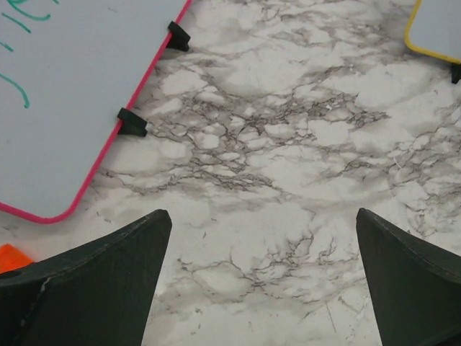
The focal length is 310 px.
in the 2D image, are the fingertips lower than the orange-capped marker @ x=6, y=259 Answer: No.
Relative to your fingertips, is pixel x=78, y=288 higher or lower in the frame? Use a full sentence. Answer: Pixel x=78, y=288 is lower in the frame.
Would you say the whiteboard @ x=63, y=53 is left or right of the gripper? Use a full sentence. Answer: In the photo, the whiteboard @ x=63, y=53 is found to the left of the gripper.
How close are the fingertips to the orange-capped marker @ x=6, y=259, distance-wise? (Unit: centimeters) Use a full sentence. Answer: From the end effector fingertips to the orange-capped marker @ x=6, y=259 it is 28.0 cm.
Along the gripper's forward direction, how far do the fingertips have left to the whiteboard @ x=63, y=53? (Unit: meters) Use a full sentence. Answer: In the pointing direction, the distance still to close between the jaws and the whiteboard @ x=63, y=53 is 0.206 m.
